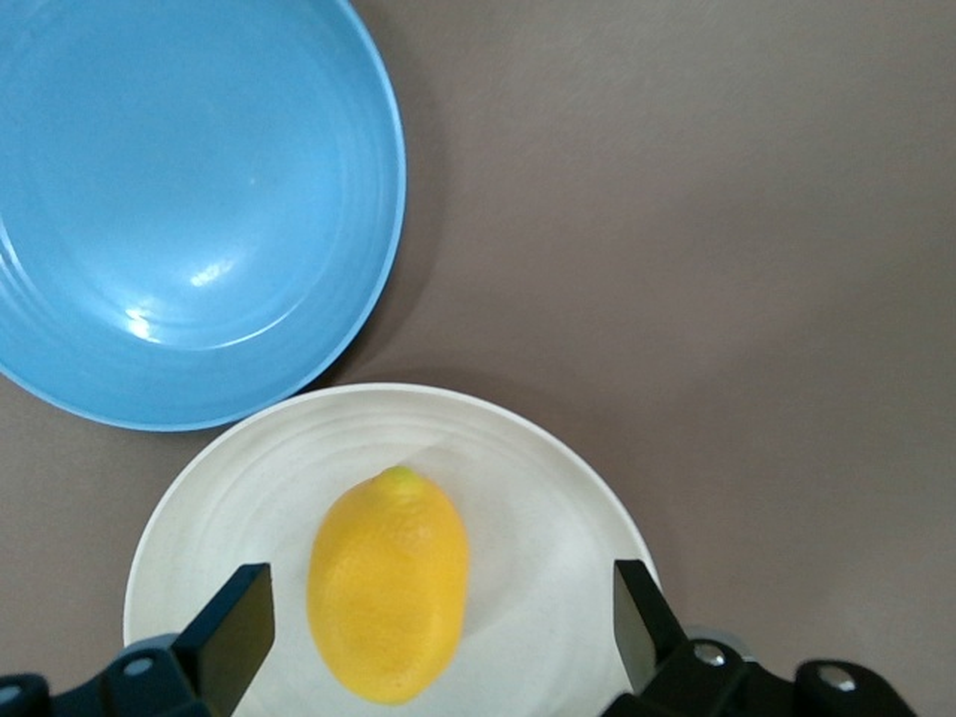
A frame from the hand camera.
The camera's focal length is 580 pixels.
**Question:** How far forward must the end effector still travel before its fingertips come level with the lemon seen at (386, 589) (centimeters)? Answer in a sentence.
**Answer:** Along the gripper's pointing direction, the lemon seen at (386, 589) lies ahead of the fingertips by 3.0 cm.

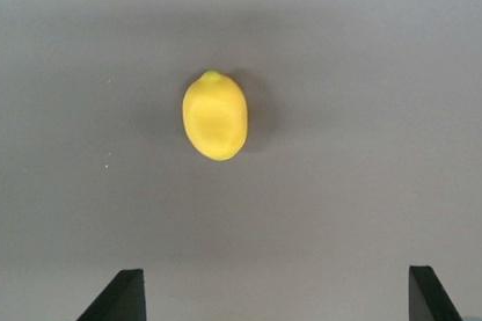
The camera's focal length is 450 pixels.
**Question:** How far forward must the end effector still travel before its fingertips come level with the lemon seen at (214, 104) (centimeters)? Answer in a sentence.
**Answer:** Along the gripper's pointing direction, the lemon seen at (214, 104) lies ahead of the fingertips by 26.9 cm.

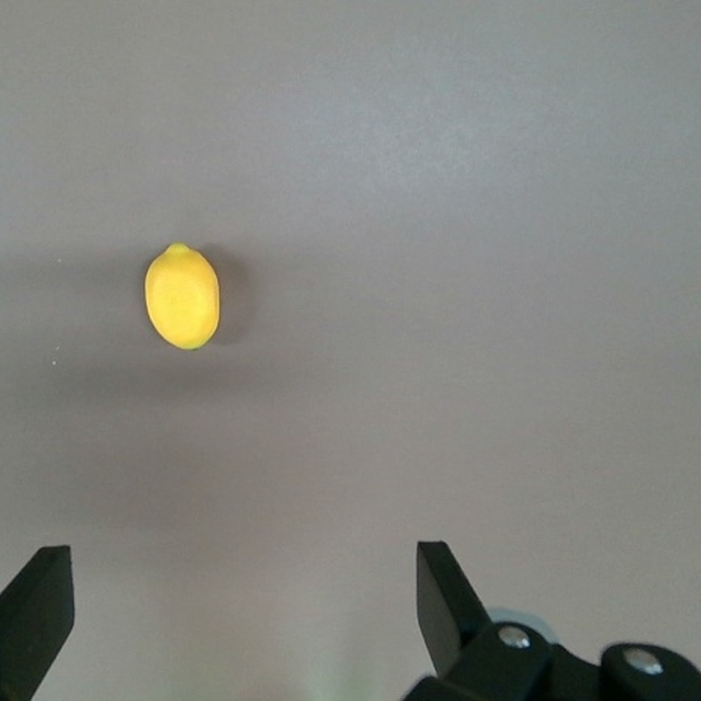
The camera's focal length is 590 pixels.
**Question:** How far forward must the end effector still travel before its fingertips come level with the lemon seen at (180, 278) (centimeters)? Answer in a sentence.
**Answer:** Along the gripper's pointing direction, the lemon seen at (180, 278) lies ahead of the fingertips by 32.8 cm.

